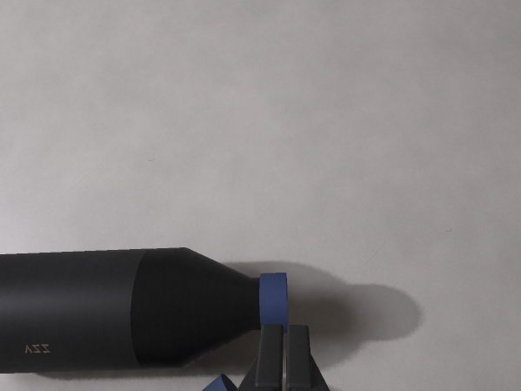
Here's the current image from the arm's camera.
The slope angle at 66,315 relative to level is 10 deg.
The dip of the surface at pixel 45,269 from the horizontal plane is 34 deg.
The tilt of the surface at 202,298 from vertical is 64 deg.
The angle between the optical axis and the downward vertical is 20 deg.
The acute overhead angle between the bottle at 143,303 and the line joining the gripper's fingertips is 3 deg.
